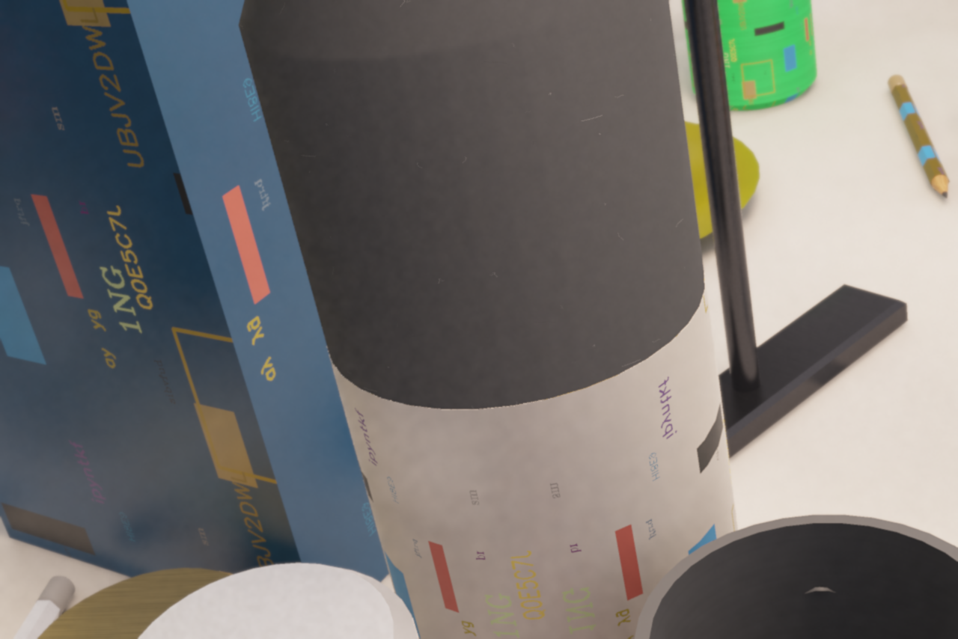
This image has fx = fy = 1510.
Along the viewing direction, how far away is the surface at 400,588? Round it.
36 cm
which is deeper the surface at 942,286 or the pencil located at 919,135
The pencil located at 919,135
Answer this for the image: the surface at 124,474 closer to the camera than the surface at 795,204?
Yes
Estimate how far the pencil located at 919,135 lies from the surface at 400,588 in the physical scene. Round it.
45 cm
the depth at the surface at 816,512? Round it.
51 cm
distance from the surface at 99,518 to the surface at 816,512? Round it.
25 cm
